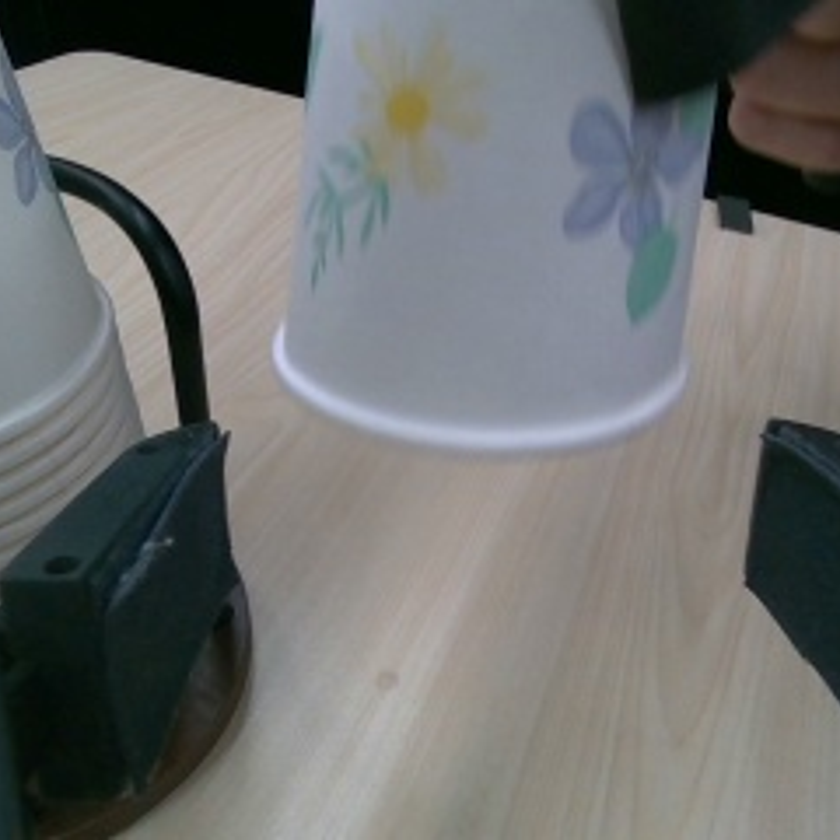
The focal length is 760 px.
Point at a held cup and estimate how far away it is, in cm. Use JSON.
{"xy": [481, 225], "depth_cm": 10.1}
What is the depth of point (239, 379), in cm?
31.0
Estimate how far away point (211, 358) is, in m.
0.319
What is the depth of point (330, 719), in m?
0.206
